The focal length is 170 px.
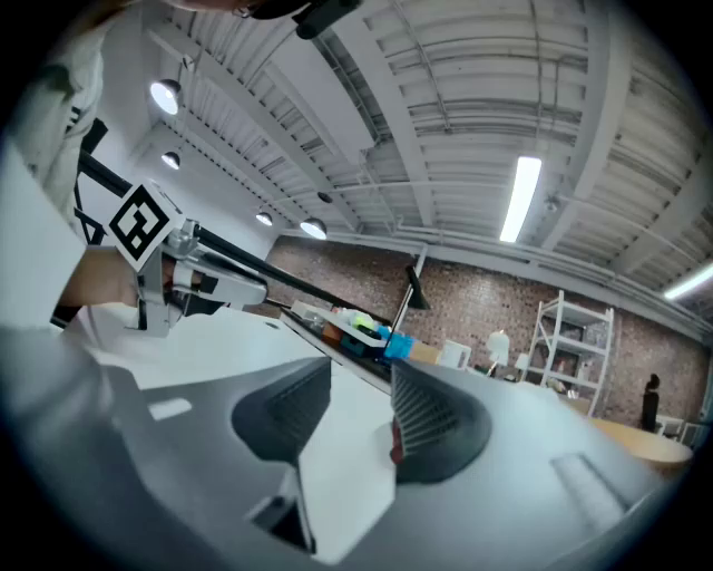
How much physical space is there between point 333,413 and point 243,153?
16.361 ft

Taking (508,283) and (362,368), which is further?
(508,283)

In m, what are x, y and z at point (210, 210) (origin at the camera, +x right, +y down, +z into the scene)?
(-4.377, -2.028, 3.827)

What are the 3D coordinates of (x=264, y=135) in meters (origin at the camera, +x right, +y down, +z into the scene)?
(-1.502, -2.306, 2.011)

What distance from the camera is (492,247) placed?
7.089 feet

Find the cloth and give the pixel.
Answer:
(396, 446)

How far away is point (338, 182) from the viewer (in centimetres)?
307.7

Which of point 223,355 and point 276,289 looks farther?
point 276,289

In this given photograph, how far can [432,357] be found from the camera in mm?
610

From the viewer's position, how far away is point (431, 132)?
1.46 m

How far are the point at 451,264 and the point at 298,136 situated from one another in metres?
3.43

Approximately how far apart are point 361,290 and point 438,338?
5.762 feet

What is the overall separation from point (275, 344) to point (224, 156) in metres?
4.83

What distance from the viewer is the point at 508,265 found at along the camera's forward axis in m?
2.21

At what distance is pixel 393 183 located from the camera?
2.05 metres

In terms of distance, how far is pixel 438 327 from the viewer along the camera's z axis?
2486 millimetres

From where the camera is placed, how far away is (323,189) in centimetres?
309.0

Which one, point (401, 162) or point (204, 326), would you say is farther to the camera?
point (401, 162)
